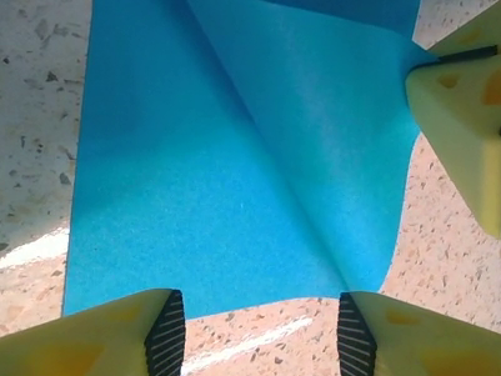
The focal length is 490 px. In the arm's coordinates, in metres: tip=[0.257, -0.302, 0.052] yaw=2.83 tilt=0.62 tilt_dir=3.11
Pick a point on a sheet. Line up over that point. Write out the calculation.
Sheet: at (231, 149)
Spot straight below the gripper: (171, 225)
Gap right in the picture ~ 0.018 m
Gap up in the picture ~ 0.018 m
Picture right, in the arm's axes = (cos(yaw), sin(yaw)) = (cos(2.83), sin(2.83)) = (-0.952, 0.307)
Picture up, in the arm's axes = (-sin(yaw), cos(yaw)) = (-0.307, -0.952)
Move = gap right * picture right + gap up * picture up = 0.018 * (-0.952, 0.307) + 0.018 * (-0.307, -0.952) = (-0.023, -0.012) m
Target = tip + move = (0.257, -0.302) + (-0.023, -0.012) = (0.234, -0.314) m
Length of the move = sqrt((-0.023)**2 + (-0.012)**2) = 0.026 m
Lined up before moving (within 0.02 m)? 0.026 >= 0.02, so no
